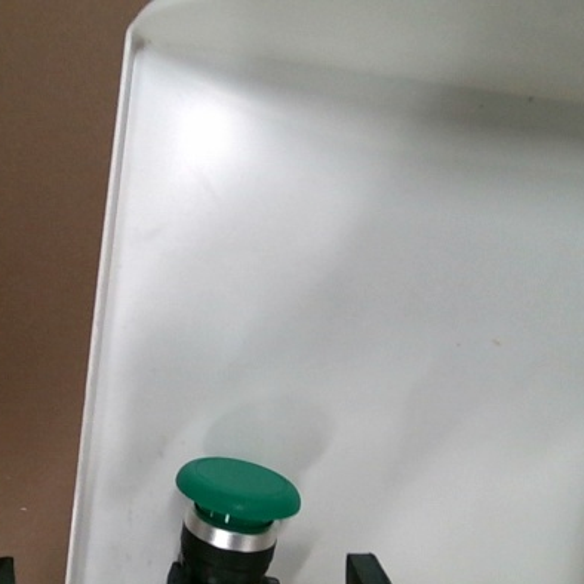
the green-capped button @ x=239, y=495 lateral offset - Right: 0.7 inches
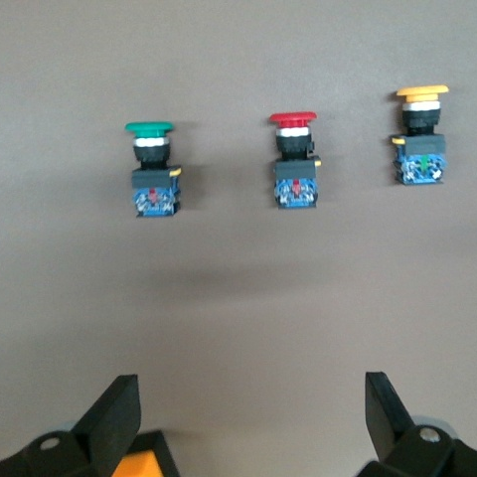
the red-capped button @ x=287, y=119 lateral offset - Right: 0.8 inches
